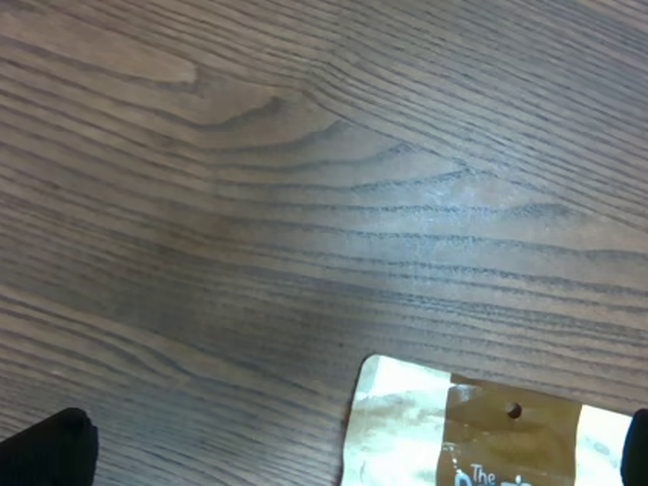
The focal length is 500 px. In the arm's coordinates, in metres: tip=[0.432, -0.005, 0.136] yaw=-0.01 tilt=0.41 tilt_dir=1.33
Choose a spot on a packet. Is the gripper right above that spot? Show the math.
Packet: at (454, 437)
Spot straight below the gripper: (323, 314)
Offset right in the picture ≈ 0.066 m
Offset up in the picture ≈ -0.061 m
Picture right, in the arm's axes = (cos(yaw), sin(yaw)) = (cos(-0.01), sin(-0.01)) = (1.000, -0.010)
Picture up, in the arm's axes = (-sin(yaw), cos(yaw)) = (0.010, 1.000)
Move = offset right * picture right + offset up * picture up = 0.066 * (1.000, -0.010) + (-0.061) * (0.010, 1.000) = (0.065, -0.062) m
Goal = tip + move = (0.432, -0.005) + (0.065, -0.062) = (0.497, -0.067) m
Distance to move = sqrt(0.065^2 + (-0.062)^2) = 0.090 m
Lined up (within 0.02 m)? 0.090 >= 0.02, so no
